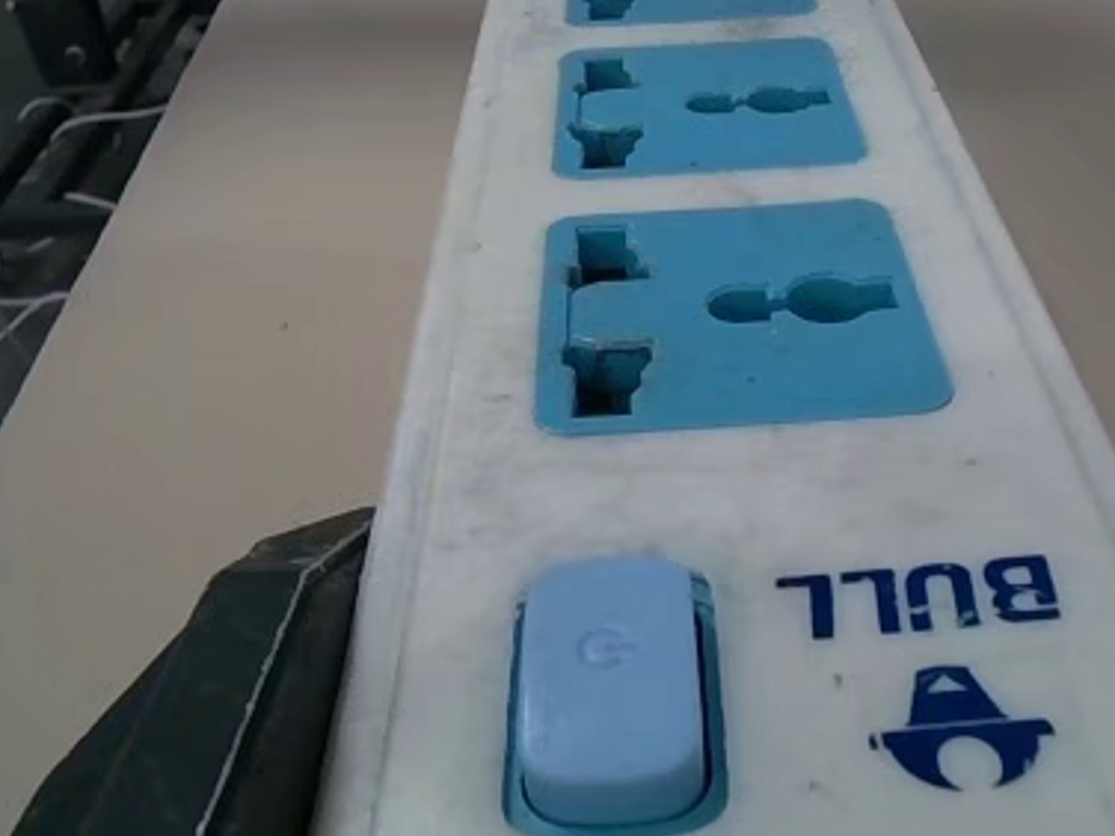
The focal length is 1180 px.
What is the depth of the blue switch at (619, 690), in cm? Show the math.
Actual size ≈ 1.0 cm
Edge pixels: (517, 690), (701, 690)
Apparent size = 701 − 517 = 184 px
Distance = focal length × actual size / apparent size = 1180 × 1.0 / 184 = 6.4 cm
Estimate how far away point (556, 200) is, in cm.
11.5
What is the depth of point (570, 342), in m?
0.095
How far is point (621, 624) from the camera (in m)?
0.069
